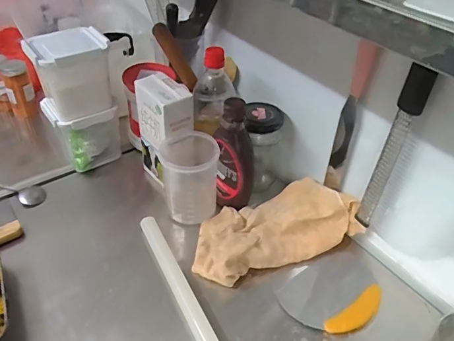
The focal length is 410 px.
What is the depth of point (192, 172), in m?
0.663
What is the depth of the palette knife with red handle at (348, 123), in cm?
63.3
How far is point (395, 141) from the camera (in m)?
0.547
